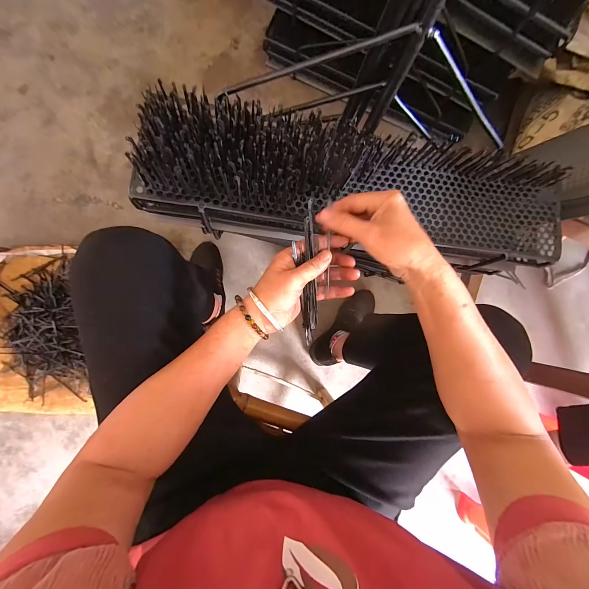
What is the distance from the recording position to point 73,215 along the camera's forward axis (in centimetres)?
73.5

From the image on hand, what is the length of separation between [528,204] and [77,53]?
1140mm

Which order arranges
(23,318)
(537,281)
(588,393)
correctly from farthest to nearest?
(537,281) > (23,318) > (588,393)

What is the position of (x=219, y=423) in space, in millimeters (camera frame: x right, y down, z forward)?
(-111, 190, 402)

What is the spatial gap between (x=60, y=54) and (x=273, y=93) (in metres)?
0.587

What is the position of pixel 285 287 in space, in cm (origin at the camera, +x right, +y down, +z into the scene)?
(-1.0, -0.7, 28.6)

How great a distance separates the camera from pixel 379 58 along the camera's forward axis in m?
0.311

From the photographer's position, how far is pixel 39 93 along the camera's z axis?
740 mm

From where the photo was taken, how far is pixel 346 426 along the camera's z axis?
1.396 ft

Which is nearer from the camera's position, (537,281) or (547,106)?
(547,106)

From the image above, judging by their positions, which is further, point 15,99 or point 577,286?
point 577,286

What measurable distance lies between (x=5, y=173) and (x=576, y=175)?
1.261m

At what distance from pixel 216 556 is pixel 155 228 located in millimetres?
743

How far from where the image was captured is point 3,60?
72.1cm

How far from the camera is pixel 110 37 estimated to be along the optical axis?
755 mm

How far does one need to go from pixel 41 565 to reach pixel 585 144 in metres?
0.820

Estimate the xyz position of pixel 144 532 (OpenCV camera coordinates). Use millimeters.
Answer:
(-169, 268, 306)

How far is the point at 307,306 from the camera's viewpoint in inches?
12.89

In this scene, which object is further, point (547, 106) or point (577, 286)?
point (577, 286)

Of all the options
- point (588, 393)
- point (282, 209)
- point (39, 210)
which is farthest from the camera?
point (39, 210)

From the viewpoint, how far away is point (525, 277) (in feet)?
2.848

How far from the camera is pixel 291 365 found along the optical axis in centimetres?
78.3

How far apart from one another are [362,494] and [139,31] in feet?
3.976
